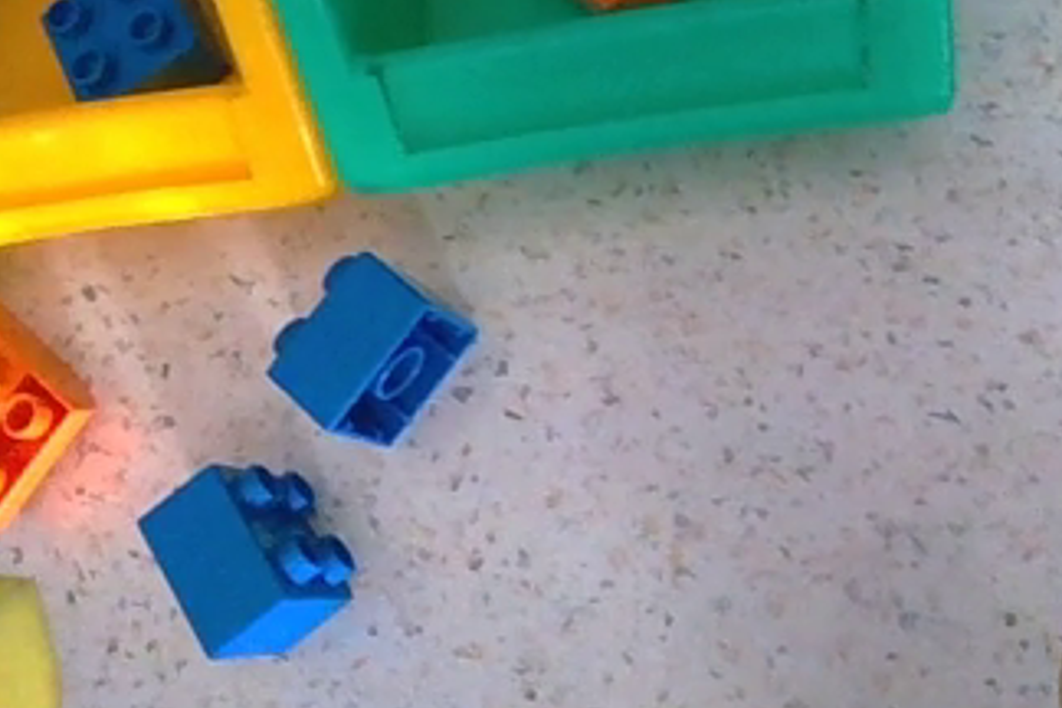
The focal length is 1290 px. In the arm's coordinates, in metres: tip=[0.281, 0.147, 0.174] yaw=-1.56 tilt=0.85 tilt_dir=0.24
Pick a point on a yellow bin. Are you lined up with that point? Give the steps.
Yellow bin: at (80, 181)
Spot straight below the gripper: (781, 649)
Gap right in the image ~ -0.133 m
Gap up in the image ~ 0.092 m
Image right, in the arm's axes = (cos(yaw), sin(yaw)) = (cos(-1.56), sin(-1.56)) = (0.011, -1.000)
Image up, in the arm's axes = (-sin(yaw), cos(yaw)) = (1.000, 0.011)
Move = gap right * image right + gap up * image up = -0.133 * (0.011, -1.000) + 0.092 * (1.000, 0.011) = (0.091, 0.134) m
Target = tip + move = (0.281, 0.147) + (0.091, 0.134) = (0.372, 0.281) m
Distance to move = sqrt(0.091**2 + 0.134**2) = 0.162 m
Lined up (within 0.02 m)? 0.162 >= 0.02, so no
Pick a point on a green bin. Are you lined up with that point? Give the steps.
Green bin: at (637, 77)
Spot straight below the gripper: (781, 649)
Gap right in the image ~ -0.015 m
Gap up in the image ~ 0.100 m
Image right, in the arm's axes = (cos(yaw), sin(yaw)) = (cos(-1.56), sin(-1.56)) = (0.011, -1.000)
Image up, in the arm's axes = (-sin(yaw), cos(yaw)) = (1.000, 0.011)
Move = gap right * image right + gap up * image up = -0.015 * (0.011, -1.000) + 0.100 * (1.000, 0.011) = (0.100, 0.016) m
Target = tip + move = (0.281, 0.147) + (0.100, 0.016) = (0.381, 0.163) m
Distance to move = sqrt(0.100**2 + 0.016**2) = 0.101 m
Lined up (within 0.02 m)? 0.101 >= 0.02, so no
